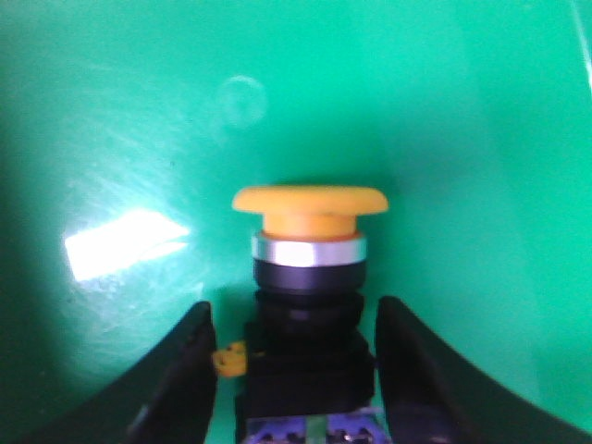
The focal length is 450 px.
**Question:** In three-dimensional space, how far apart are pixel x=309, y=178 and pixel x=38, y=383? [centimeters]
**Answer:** Around 9.1 centimeters

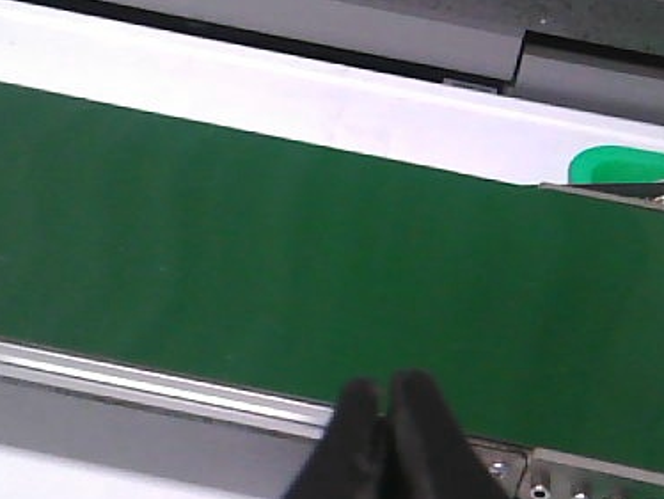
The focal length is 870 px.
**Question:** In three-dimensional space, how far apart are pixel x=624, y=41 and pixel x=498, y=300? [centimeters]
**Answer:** Around 26.0 centimeters

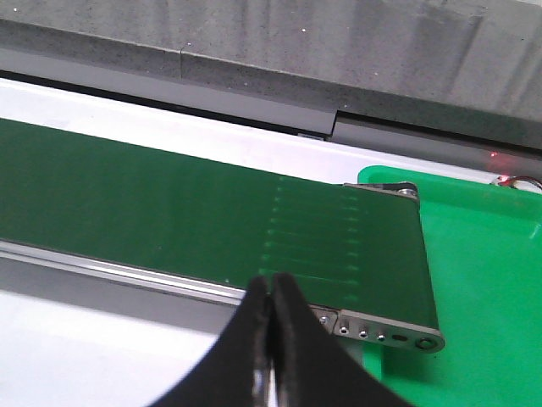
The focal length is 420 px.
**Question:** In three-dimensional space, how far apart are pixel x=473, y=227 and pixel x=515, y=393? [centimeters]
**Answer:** Around 20.0 centimeters

